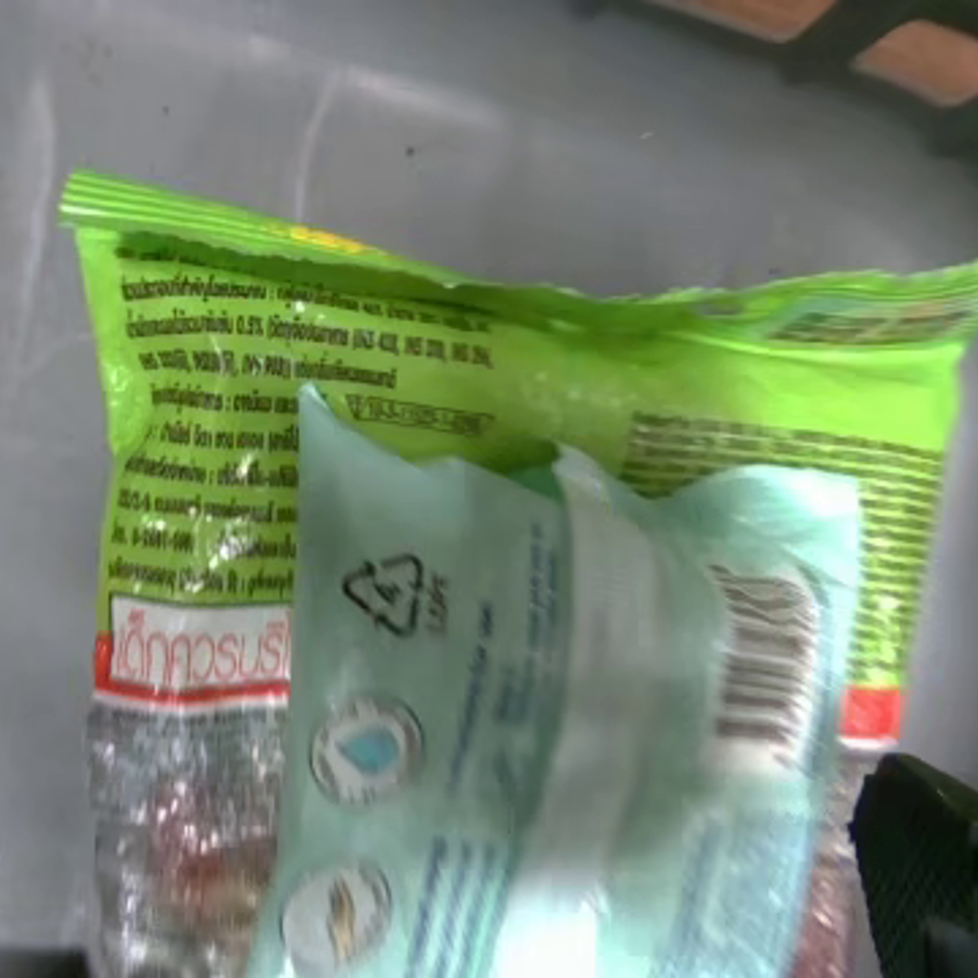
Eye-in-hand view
<question>How far do the fingertips need to slide left or right to match up with the packet located at column 696, row 381?</question>
<answer>right 4.4 centimetres</answer>
<question>How deep is the packet located at column 696, row 381 relative to the fingertips, in the gripper's pointing direction?</question>
<answer>6.1 centimetres</answer>
